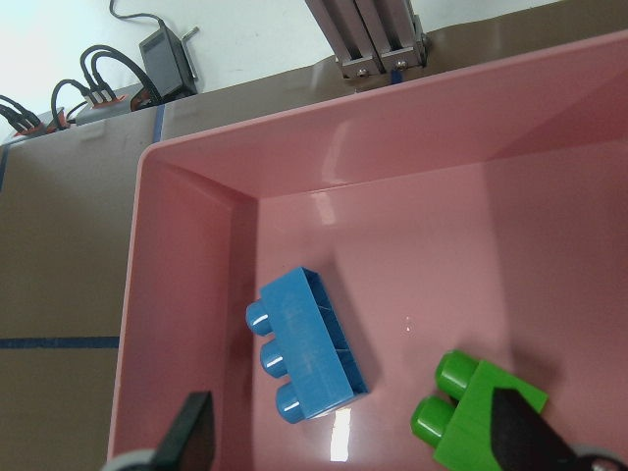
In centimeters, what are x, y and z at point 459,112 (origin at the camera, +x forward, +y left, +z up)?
(27.0, -8.5, 7.3)

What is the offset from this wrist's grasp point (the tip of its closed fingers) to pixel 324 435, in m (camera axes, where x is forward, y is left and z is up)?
(0.158, 0.006, -0.082)

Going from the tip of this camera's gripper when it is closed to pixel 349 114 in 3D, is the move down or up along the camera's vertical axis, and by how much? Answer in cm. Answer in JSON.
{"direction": "up", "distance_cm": 13.0}

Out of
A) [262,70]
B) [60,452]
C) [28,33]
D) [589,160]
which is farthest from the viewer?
[28,33]

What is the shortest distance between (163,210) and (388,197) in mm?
165

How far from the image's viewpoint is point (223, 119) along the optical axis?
435mm

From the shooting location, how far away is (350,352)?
0.32m

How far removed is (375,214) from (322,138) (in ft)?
0.26

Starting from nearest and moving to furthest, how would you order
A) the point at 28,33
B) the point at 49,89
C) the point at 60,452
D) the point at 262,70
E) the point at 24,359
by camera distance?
the point at 60,452, the point at 24,359, the point at 262,70, the point at 49,89, the point at 28,33

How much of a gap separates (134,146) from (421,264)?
0.32 metres

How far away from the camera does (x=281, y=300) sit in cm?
32.0

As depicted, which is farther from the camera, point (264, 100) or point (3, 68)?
point (3, 68)

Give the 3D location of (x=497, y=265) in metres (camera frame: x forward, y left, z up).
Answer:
(0.303, -0.120, -0.020)

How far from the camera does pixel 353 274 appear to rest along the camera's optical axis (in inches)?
13.36

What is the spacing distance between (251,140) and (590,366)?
25.0 cm

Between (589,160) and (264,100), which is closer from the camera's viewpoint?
(589,160)

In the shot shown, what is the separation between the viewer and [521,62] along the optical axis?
229 mm

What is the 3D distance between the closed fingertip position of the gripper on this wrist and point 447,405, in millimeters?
139

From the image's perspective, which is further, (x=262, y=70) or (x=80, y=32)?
(x=80, y=32)

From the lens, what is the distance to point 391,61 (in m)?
0.36

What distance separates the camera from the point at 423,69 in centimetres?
36.3

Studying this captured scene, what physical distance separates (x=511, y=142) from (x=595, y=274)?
97 millimetres

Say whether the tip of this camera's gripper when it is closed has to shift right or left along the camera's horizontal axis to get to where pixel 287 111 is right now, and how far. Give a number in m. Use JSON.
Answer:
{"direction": "left", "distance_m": 0.029}

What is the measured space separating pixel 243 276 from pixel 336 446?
0.15 metres

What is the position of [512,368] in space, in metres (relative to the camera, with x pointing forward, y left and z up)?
(0.284, -0.123, -0.083)

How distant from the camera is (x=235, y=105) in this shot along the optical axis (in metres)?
0.43

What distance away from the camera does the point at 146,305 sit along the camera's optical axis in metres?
0.30
